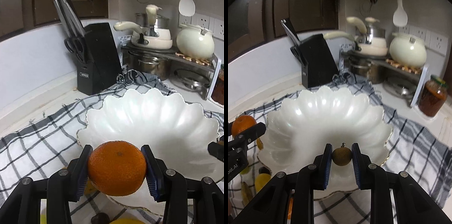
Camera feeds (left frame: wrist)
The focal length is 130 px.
distance camera the black knife block seen at <99, 59>
Measure in centimeters. Digits only. -> 37.3
distance camera the spot at pixel <195, 43>
Measure in centimeters. Digits only. -> 34.3
distance camera the spot at pixel <123, 213>
Measure in centimeters. Digits only. -> 16.3
distance camera the dark small fruit seen at <100, 221>
Measure in centimeters. Digits only. -> 14.0
distance camera the white scalloped bowl seen at <150, 117>
Measure in centimeters. Digits only. -> 31.6
